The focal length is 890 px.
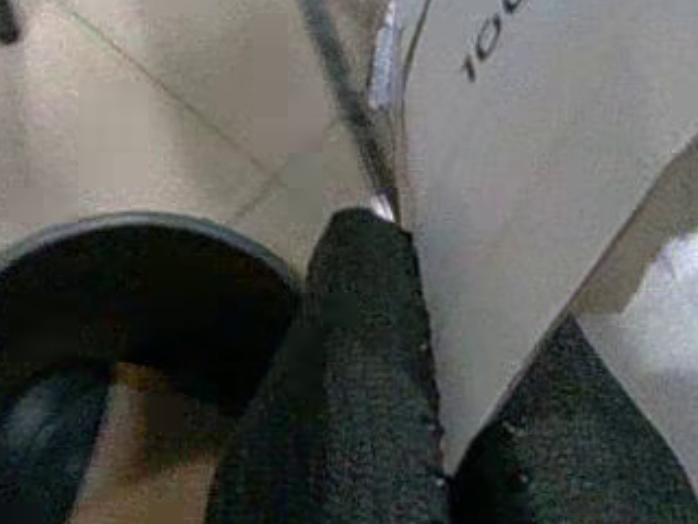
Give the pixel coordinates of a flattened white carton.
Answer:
[598, 79]

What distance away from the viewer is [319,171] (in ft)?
2.647

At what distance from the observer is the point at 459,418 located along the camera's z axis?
69mm

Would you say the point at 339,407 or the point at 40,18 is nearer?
the point at 339,407

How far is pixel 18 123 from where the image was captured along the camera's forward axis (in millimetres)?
778

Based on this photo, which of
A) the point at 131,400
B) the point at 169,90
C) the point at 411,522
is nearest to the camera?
the point at 411,522

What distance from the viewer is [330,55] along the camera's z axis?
2.763 ft

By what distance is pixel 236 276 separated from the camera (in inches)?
20.65

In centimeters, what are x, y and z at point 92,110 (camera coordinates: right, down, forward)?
(-23.2, -13.7, 79.3)

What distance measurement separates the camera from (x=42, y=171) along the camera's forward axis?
766mm

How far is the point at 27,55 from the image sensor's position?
2.628 ft

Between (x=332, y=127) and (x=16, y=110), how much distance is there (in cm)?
28.4

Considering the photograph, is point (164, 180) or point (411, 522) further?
point (164, 180)

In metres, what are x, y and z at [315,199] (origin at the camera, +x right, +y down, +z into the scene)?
(-0.030, -0.057, 0.798)

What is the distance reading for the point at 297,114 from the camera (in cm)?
82.2

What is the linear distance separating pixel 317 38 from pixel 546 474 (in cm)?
81.9
